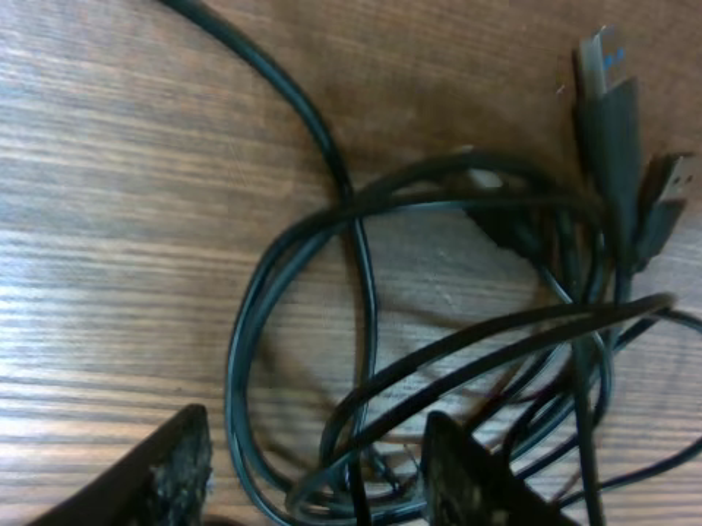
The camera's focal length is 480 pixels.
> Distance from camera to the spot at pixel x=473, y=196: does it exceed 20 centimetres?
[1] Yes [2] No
[2]
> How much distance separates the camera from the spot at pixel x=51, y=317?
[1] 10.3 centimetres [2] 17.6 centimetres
[1]
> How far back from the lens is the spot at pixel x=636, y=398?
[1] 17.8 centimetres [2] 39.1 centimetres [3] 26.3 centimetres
[1]
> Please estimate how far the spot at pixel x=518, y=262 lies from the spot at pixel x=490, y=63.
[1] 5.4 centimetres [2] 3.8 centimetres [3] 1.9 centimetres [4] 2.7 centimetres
[1]
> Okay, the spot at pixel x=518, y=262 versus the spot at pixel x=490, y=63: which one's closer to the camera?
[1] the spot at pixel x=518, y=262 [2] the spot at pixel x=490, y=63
[2]
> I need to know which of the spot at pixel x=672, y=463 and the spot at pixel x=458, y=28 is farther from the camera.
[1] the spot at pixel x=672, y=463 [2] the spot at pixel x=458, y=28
[1]
